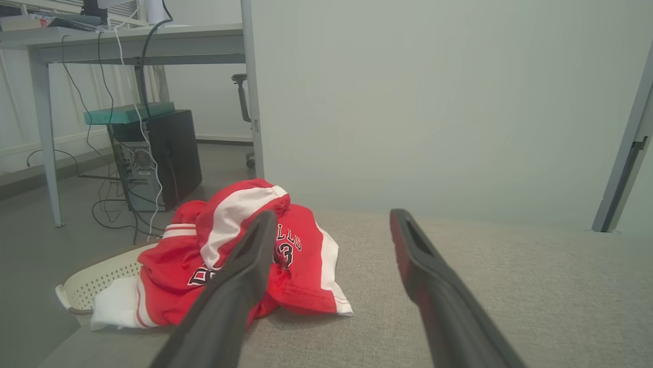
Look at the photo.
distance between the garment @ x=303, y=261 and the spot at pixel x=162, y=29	91.9cm
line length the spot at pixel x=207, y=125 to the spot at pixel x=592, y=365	354.0cm
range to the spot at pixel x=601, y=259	37.3cm
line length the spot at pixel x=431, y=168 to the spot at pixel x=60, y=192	233.7cm
